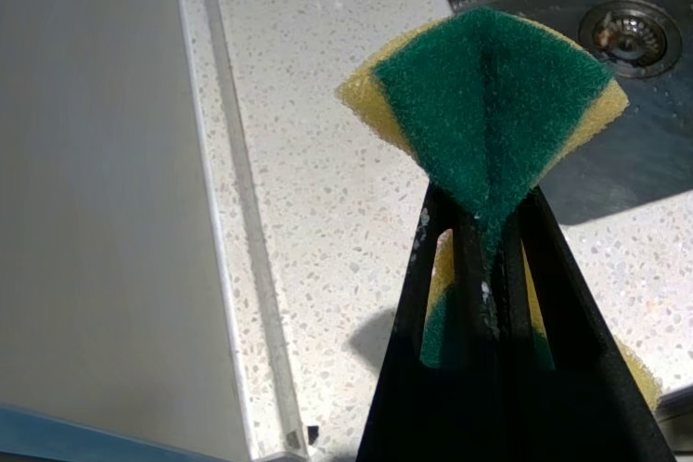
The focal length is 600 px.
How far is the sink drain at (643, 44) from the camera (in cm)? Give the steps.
Physical size ≈ 11.4 cm
Endpoints: (596, 6), (670, 66)
Size in pixels = √((670 − 596)² + (66 − 6)²) = 95 px
Distance = focal length × physical size ÷ size in pixels = 600 × 11.4 ÷ 95 = 72.0 cm
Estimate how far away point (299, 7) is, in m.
0.427
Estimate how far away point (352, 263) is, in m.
0.332
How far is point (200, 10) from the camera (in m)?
0.368
